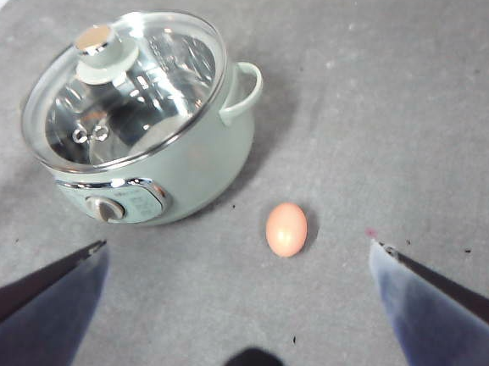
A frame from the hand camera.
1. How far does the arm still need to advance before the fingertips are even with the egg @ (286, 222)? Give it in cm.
23.0
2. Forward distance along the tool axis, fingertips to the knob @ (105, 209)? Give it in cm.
23.4
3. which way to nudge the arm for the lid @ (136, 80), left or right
left
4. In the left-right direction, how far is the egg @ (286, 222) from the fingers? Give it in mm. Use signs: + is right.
39
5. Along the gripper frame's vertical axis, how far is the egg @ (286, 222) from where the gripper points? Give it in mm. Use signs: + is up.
-111
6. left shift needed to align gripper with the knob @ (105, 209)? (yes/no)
yes
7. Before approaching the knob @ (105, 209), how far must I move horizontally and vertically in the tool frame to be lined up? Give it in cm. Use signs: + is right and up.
[-14.5, -9.9]
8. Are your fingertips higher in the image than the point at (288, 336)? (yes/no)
yes
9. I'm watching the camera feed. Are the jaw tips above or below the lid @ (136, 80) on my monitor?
below
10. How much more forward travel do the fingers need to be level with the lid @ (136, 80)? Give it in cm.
37.7
